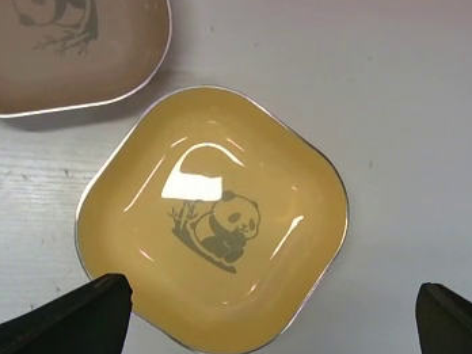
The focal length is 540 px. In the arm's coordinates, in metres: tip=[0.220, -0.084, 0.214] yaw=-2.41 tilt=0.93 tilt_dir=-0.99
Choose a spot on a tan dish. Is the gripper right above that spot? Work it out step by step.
Tan dish: at (217, 210)
Spot straight below the gripper: (223, 265)
Offset right in the picture: about -0.004 m
Offset up in the picture: about 0.036 m
Picture right, in the arm's axes = (cos(yaw), sin(yaw)) = (cos(-2.41), sin(-2.41)) = (-0.744, -0.668)
Picture up, in the arm's axes = (-sin(yaw), cos(yaw)) = (0.668, -0.744)
Move = offset right * picture right + offset up * picture up = -0.004 * (-0.744, -0.668) + 0.036 * (0.668, -0.744) = (0.027, -0.024) m
New position = tip + move = (0.220, -0.084) + (0.027, -0.024) = (0.247, -0.108) m
Distance to move = sqrt(0.027^2 + (-0.024)^2) = 0.036 m
Lined up (within 0.02 m)? 0.036 >= 0.02, so no
